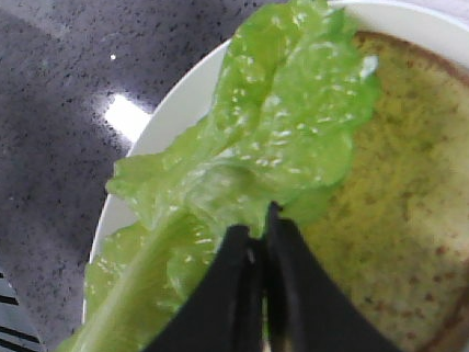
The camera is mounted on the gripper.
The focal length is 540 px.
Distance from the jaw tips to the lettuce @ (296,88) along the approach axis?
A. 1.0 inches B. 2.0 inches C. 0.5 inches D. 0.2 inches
B
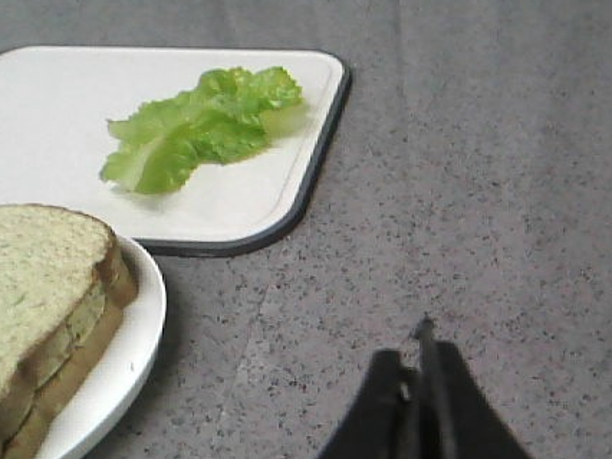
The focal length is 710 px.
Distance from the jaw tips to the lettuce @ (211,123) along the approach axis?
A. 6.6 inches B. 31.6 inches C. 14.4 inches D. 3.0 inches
C
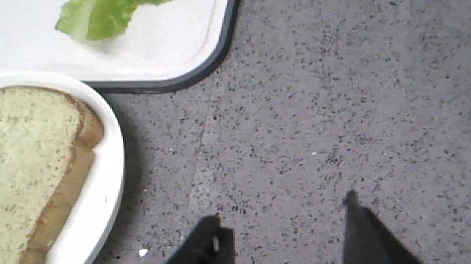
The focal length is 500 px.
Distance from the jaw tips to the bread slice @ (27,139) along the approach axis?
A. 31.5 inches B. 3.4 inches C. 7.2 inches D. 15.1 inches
C
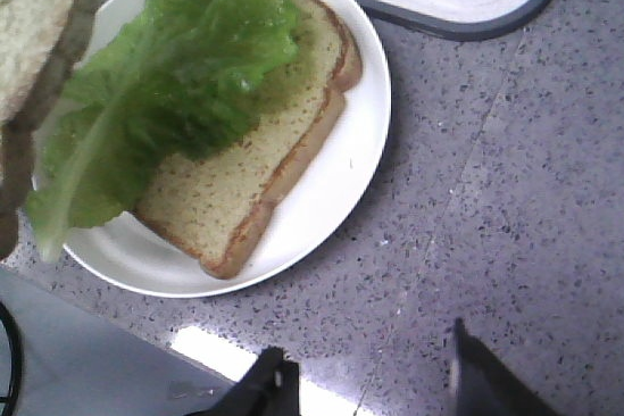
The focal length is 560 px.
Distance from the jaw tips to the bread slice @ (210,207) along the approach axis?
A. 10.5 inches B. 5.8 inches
B
